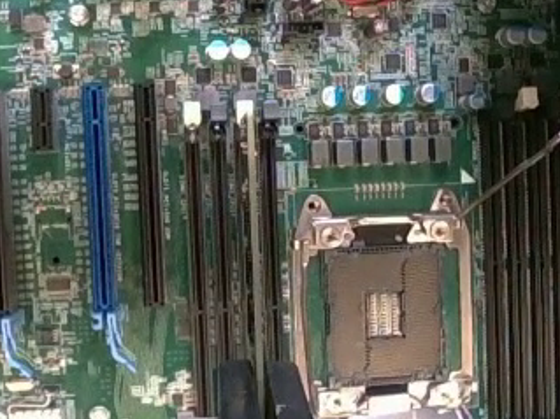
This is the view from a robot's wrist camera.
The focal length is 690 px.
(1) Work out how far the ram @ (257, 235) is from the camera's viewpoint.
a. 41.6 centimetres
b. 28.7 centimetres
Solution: b. 28.7 centimetres
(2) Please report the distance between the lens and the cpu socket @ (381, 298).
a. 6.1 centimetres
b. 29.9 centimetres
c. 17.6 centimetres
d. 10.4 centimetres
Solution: b. 29.9 centimetres
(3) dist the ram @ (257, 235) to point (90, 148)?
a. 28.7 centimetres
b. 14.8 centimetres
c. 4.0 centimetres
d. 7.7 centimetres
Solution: d. 7.7 centimetres
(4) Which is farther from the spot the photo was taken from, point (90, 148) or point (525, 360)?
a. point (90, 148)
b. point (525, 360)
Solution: b. point (525, 360)
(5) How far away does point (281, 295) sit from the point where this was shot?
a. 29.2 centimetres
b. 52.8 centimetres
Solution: a. 29.2 centimetres
